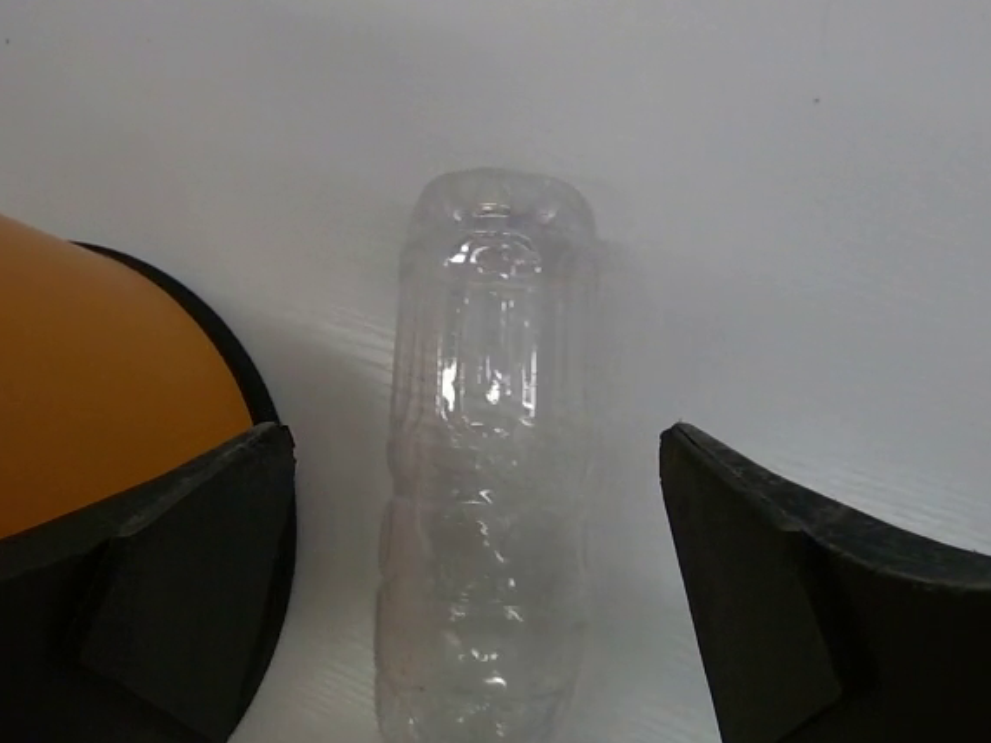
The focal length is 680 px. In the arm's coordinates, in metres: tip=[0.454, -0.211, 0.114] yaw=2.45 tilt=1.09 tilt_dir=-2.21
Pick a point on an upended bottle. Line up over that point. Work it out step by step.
Upended bottle: at (483, 585)
Going straight down, the gripper lands at: (510, 462)
Offset right in the image ≈ -0.010 m
Offset up in the image ≈ -0.042 m
Image right, in the arm's axes = (cos(yaw), sin(yaw)) = (cos(2.45), sin(2.45)) = (-0.770, 0.638)
Image up, in the arm's axes = (-sin(yaw), cos(yaw)) = (-0.638, -0.770)
Move = offset right * image right + offset up * image up = -0.010 * (-0.770, 0.638) + (-0.042) * (-0.638, -0.770) = (0.034, 0.026) m
Goal = tip + move = (0.454, -0.211) + (0.034, 0.026) = (0.488, -0.185) m
Distance to move = sqrt(0.034^2 + 0.026^2) = 0.043 m
Lined up already (within 0.02 m)? 0.043 >= 0.02, so no
